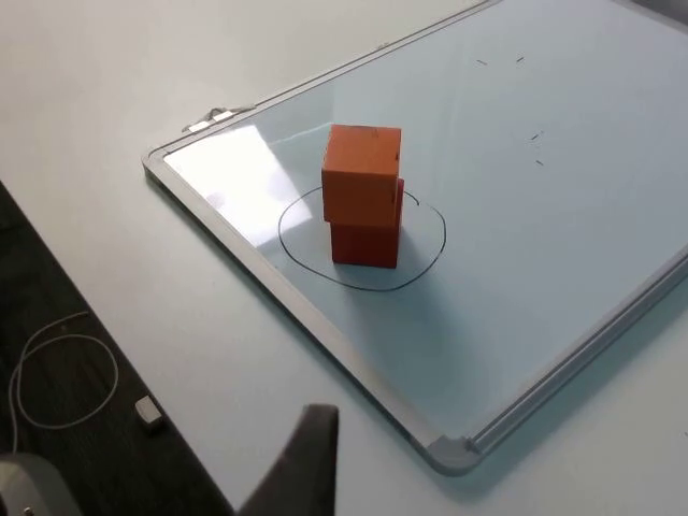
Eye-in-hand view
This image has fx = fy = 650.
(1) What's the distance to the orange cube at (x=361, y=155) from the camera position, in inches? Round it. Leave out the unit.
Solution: 17
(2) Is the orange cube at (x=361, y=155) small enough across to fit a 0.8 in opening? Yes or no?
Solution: no
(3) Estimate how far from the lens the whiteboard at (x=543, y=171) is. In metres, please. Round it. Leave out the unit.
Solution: 0.59
